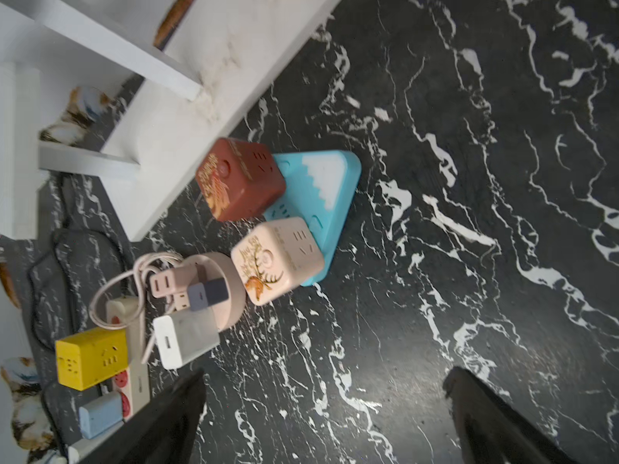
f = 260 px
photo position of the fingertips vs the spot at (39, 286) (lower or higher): lower
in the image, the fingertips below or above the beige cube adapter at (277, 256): below
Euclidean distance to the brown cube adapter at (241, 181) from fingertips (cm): 18
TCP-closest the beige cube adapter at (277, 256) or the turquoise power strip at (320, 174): beige cube adapter
